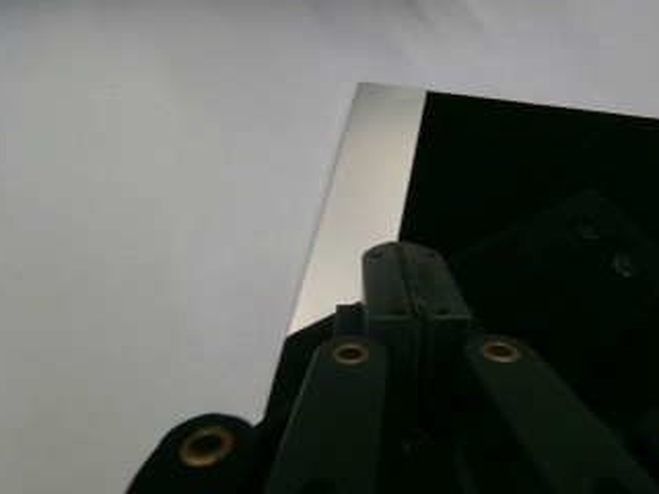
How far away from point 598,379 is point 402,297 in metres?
0.077

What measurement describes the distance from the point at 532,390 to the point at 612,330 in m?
0.098

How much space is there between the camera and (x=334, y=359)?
0.070m

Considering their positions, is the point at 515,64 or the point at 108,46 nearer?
the point at 515,64

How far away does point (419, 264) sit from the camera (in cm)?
9.8

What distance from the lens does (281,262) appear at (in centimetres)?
16.0

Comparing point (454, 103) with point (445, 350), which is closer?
point (445, 350)

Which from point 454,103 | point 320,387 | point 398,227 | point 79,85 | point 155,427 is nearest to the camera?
point 320,387

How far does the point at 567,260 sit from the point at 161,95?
177 millimetres

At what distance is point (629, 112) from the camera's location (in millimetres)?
172

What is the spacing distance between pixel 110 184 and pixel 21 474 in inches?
4.01

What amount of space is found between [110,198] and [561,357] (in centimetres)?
17.0

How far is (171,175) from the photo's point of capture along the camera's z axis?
7.10 inches

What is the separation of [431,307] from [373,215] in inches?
3.44

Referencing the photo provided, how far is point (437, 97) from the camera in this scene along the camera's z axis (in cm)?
18.4

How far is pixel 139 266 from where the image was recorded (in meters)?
0.165

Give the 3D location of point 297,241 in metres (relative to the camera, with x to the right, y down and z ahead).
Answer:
(-0.011, -0.002, 0.163)

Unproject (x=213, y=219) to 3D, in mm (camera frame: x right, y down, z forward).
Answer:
(-43, -10, 170)

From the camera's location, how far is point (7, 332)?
15.9 cm

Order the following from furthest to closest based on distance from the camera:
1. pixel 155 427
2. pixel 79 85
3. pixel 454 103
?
pixel 79 85 > pixel 454 103 > pixel 155 427

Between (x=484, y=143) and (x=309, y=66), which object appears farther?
(x=309, y=66)

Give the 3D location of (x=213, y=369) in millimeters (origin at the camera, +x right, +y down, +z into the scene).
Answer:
(-37, 39, 146)

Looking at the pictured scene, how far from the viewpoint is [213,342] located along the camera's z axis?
150 millimetres
